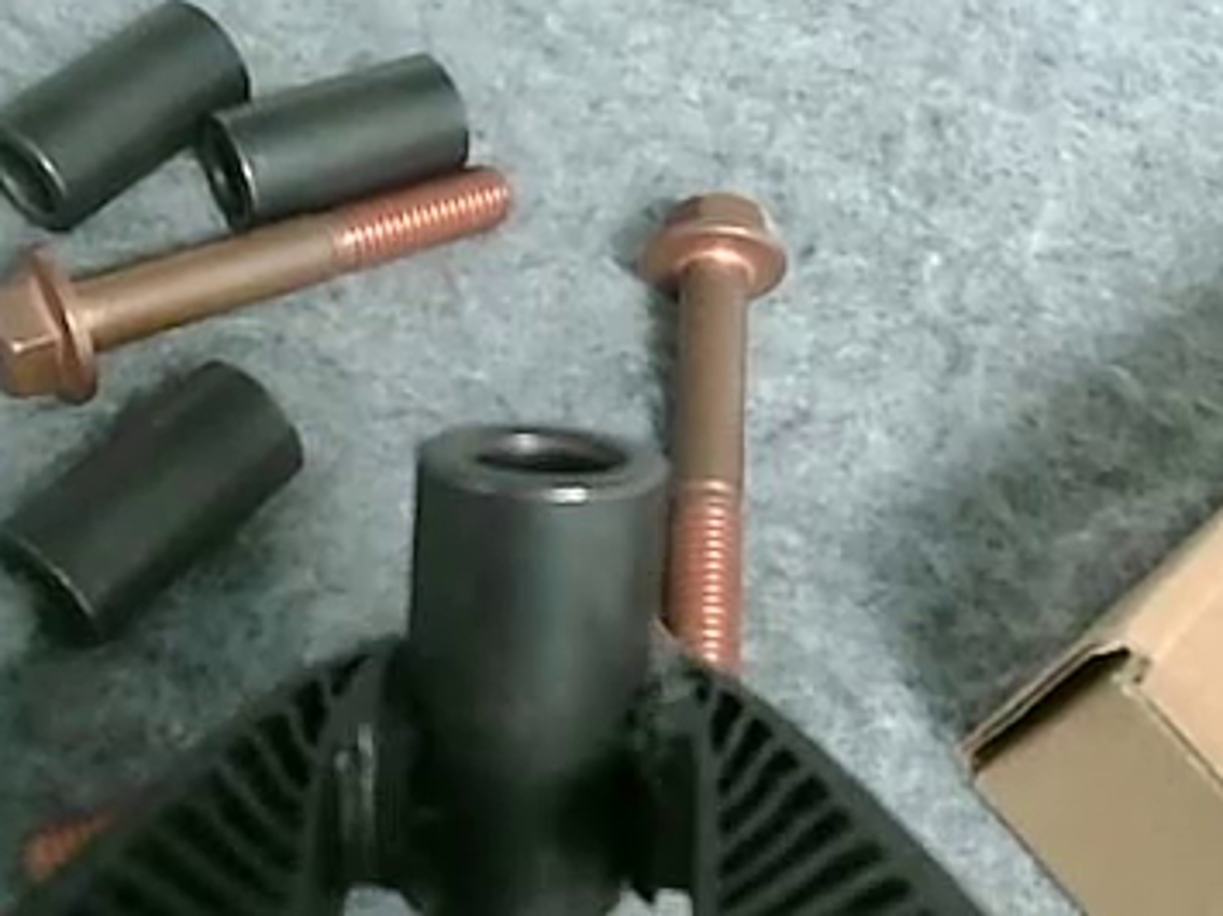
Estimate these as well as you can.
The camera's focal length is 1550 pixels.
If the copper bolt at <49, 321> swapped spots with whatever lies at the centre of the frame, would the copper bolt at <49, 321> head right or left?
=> right
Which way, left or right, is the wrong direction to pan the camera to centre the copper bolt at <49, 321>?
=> right
